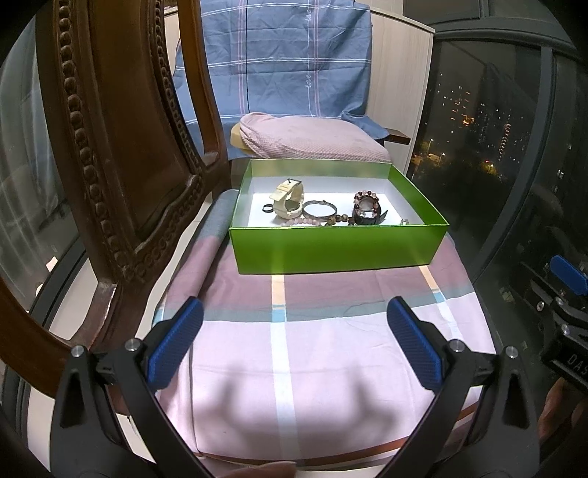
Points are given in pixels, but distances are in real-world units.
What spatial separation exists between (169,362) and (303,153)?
442 millimetres

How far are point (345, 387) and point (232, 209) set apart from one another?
28.3 cm

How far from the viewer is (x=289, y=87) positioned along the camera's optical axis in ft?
2.888

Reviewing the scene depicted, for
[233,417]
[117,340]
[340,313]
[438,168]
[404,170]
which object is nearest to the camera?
[117,340]

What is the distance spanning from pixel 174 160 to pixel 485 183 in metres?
1.004

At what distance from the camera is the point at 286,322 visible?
0.739ft

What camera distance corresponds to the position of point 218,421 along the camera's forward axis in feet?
0.448

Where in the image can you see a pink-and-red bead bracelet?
[366,199]

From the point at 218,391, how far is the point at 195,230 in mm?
204

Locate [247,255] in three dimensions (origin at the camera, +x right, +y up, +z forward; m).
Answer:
(-0.052, -0.024, 0.253)

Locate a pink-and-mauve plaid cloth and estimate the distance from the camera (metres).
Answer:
(312, 349), 0.201 metres

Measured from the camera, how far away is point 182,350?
76 mm

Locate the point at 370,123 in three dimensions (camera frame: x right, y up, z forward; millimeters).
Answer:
(352, 501, 900)

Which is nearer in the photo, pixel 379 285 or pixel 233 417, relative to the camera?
pixel 233 417

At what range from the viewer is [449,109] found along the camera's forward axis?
2.607 ft

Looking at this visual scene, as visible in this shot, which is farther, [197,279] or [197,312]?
[197,279]

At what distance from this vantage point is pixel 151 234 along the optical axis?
0.591 ft

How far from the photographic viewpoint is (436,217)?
0.873ft

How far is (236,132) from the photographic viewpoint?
0.509 metres
